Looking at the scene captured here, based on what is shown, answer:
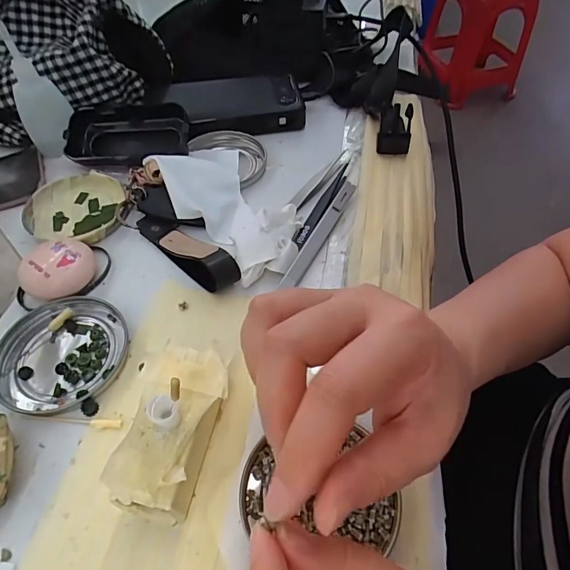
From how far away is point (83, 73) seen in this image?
1.207 feet

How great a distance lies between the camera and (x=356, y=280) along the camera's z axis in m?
0.294

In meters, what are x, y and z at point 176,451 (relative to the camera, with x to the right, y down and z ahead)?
(-0.051, 0.079, 0.196)

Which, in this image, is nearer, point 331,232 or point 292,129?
point 331,232

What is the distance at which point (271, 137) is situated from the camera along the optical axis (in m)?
0.401

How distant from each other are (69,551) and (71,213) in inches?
9.68

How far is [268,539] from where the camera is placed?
13.2 cm

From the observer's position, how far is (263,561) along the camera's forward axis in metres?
0.127

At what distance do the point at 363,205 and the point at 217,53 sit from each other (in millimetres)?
250

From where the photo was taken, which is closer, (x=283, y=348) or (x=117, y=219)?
(x=283, y=348)

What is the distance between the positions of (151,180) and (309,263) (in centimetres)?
14.6

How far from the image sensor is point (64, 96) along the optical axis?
14.60 inches

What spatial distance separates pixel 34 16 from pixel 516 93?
206.2 centimetres

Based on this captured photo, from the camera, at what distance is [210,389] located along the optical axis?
0.706 feet

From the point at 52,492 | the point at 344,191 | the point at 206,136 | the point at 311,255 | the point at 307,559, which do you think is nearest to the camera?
the point at 307,559

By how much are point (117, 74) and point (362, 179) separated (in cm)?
25.0

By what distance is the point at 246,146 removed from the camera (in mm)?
398

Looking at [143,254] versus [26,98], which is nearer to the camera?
[143,254]

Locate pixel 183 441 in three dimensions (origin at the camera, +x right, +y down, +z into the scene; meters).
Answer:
(-0.049, 0.076, 0.200)

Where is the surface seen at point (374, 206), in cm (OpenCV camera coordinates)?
(7.6, -6.6, 33.9)

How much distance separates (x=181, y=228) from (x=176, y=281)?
51mm

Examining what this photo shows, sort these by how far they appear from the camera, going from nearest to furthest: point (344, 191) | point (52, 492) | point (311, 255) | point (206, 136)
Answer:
point (52, 492), point (311, 255), point (344, 191), point (206, 136)

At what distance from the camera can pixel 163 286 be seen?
296 millimetres
